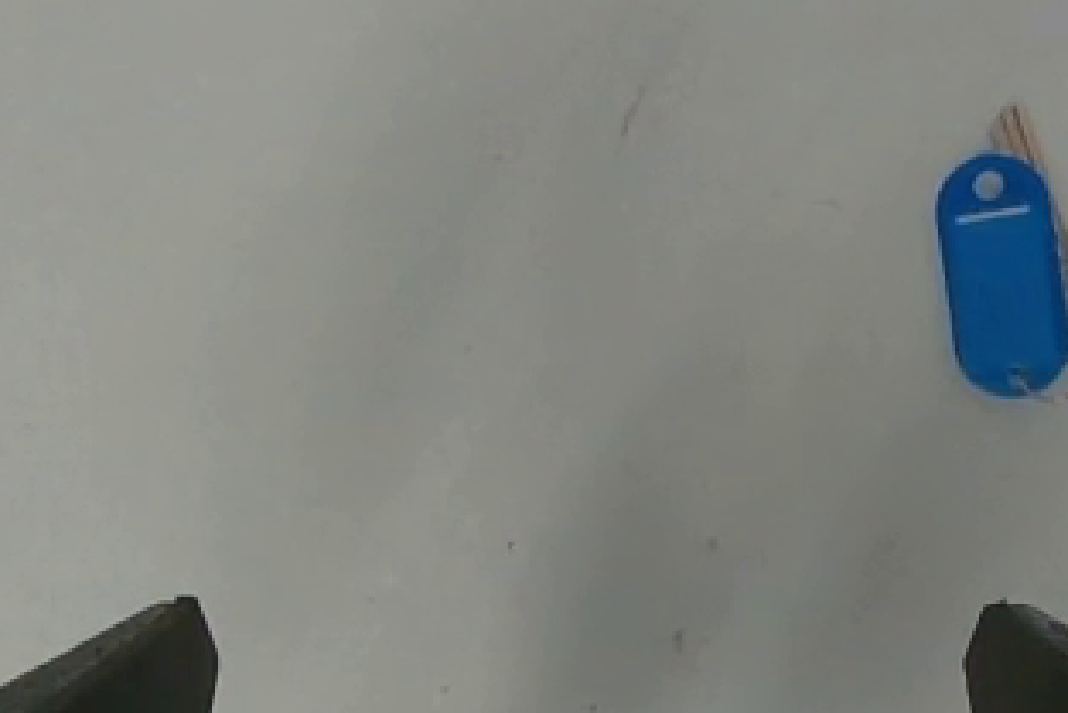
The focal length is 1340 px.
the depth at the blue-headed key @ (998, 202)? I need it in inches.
10.4 inches
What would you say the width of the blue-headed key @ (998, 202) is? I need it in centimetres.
2.3 centimetres
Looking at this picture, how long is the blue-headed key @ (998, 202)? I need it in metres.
0.049 metres
